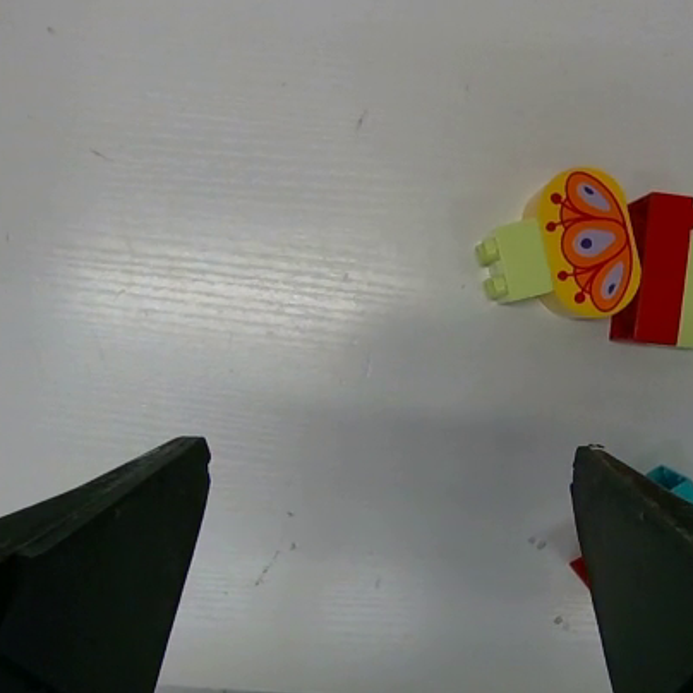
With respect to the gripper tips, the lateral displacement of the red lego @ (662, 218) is 4.3 in to the right.
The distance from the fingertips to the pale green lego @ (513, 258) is 6.1 in.
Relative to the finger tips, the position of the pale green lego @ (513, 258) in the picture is higher.
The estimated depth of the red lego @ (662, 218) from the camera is 11.1 in.
